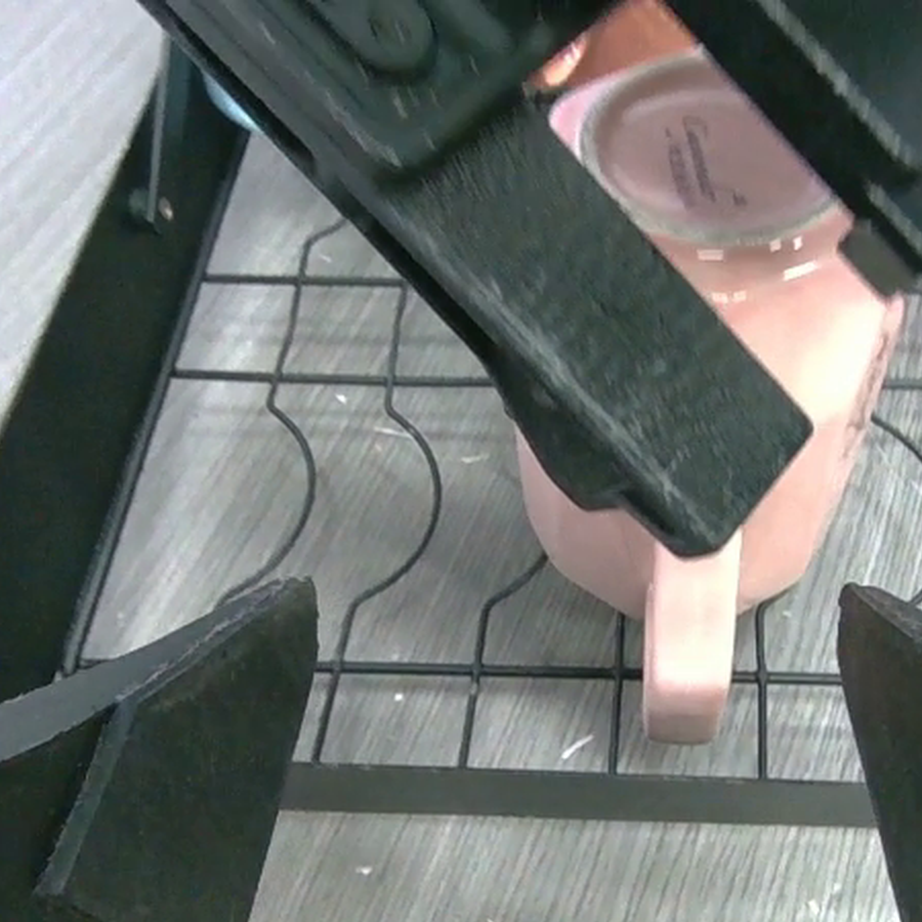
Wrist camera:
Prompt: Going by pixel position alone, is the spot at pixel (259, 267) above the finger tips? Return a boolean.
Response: True.

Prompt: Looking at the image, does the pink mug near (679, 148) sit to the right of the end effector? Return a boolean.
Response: True

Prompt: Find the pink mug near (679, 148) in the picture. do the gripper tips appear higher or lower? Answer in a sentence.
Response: In the picture, the gripper tips appear lower than the pink mug near (679, 148).

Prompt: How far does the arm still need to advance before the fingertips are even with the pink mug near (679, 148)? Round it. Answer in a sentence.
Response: Along the gripper's pointing direction, the pink mug near (679, 148) lies ahead of the fingertips by 6cm.

